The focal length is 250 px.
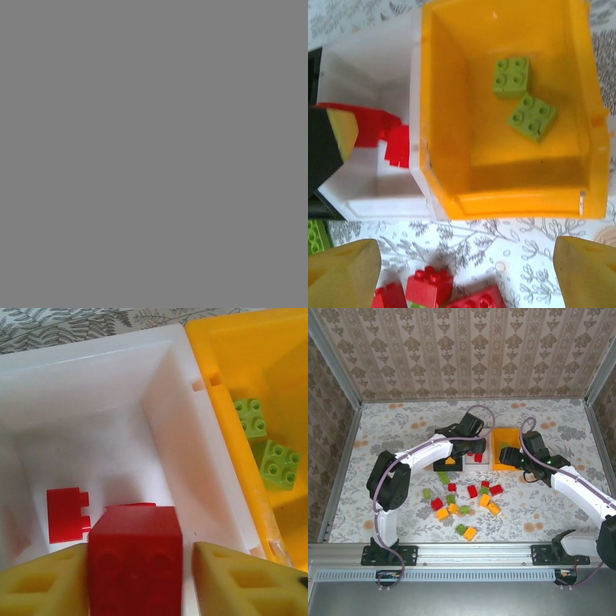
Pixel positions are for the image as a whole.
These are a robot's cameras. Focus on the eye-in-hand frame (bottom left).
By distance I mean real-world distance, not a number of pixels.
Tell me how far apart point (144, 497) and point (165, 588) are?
11.8cm

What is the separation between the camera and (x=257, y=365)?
0.682ft

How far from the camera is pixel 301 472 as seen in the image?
22.8 cm

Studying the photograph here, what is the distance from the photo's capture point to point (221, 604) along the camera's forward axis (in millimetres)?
66

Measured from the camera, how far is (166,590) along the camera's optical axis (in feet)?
0.24

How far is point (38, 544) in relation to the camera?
15.0 cm

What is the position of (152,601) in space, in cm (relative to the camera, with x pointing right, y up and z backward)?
(0.0, -4.2, -7.5)

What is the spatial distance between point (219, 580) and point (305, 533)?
7.15 inches

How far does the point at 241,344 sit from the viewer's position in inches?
6.12

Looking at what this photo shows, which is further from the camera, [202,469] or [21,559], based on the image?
[202,469]

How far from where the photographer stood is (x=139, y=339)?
125 mm

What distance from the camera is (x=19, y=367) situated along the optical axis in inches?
4.23

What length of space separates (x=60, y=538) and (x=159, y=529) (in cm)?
8.8

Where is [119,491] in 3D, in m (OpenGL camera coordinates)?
(-0.026, -0.022, -0.187)

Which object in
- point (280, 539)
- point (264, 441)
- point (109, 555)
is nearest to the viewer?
point (109, 555)

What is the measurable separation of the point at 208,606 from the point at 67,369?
0.11 m

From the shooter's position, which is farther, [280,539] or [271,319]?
[271,319]

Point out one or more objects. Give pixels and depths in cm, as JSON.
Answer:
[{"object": "gripped red brick", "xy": [135, 562], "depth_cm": 7.4}]
